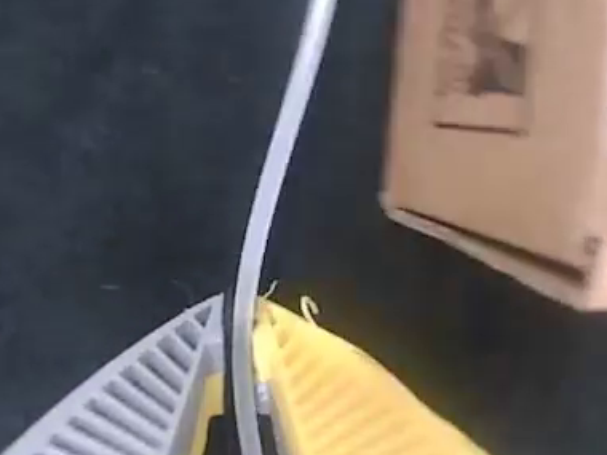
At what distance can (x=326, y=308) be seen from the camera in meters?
0.148

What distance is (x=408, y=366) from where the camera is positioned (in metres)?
0.153

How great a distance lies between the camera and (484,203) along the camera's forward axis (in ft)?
0.360

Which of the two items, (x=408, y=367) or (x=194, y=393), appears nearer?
(x=194, y=393)

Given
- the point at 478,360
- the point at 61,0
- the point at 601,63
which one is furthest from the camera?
the point at 478,360

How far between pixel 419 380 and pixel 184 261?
0.056 m

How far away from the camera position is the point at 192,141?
138mm

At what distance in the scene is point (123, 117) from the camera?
5.30 inches

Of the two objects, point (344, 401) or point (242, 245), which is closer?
point (344, 401)

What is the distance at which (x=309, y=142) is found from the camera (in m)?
0.142

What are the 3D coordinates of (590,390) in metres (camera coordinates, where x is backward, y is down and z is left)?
(-0.161, 0.036, -0.064)

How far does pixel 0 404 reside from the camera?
138mm

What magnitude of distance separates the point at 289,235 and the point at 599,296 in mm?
71

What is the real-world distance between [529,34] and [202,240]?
0.236 feet

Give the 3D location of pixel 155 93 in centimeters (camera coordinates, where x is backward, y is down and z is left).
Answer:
(-13.5, -2.5, 2.7)

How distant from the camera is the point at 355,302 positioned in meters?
0.148

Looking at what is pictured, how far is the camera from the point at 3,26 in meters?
0.127

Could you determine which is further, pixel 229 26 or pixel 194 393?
pixel 229 26

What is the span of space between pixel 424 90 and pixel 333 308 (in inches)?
1.86

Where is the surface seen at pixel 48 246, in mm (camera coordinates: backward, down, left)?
(-136, 4, 47)

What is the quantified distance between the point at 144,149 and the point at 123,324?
3.4 centimetres

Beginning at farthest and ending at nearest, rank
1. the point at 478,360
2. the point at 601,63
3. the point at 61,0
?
the point at 478,360, the point at 61,0, the point at 601,63

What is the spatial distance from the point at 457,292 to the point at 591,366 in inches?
1.45
